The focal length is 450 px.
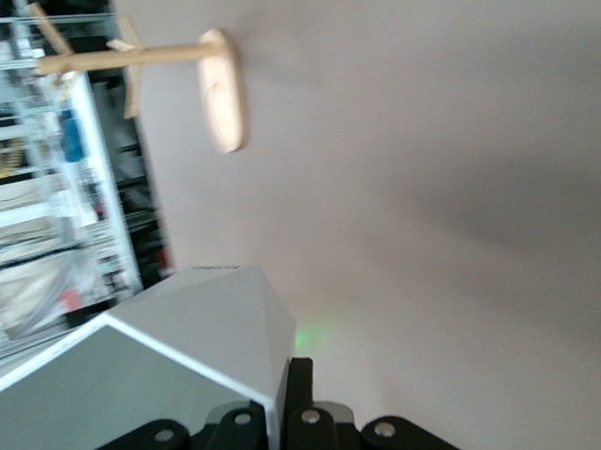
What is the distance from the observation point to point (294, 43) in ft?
1.99

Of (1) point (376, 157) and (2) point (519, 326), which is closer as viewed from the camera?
(2) point (519, 326)

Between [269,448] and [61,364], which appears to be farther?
[61,364]

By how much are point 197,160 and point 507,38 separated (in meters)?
0.86

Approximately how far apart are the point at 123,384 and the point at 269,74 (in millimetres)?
592

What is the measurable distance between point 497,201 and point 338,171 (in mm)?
246

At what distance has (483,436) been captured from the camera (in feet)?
1.72

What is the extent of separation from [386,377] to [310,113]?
40.2 centimetres

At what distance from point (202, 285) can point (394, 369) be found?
0.52 meters

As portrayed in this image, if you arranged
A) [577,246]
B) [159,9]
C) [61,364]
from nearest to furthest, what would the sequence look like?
[61,364] < [577,246] < [159,9]

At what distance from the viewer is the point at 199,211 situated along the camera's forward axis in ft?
3.95

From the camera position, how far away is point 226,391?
0.19m

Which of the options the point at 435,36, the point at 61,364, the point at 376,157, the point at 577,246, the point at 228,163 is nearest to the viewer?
the point at 61,364

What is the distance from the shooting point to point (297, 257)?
797 mm

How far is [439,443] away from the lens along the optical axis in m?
0.10

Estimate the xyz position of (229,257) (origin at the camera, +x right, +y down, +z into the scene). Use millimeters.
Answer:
(-173, 80, 1113)

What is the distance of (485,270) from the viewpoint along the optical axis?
1.453 feet

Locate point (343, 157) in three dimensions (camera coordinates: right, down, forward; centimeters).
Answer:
(5.7, -8.9, 59.1)

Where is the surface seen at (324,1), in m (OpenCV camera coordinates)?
(0.029, -0.266, 0.526)

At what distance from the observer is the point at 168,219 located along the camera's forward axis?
1552 millimetres

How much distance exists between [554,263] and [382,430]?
334 mm

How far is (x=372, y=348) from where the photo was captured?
26.48 inches

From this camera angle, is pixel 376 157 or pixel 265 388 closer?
pixel 265 388
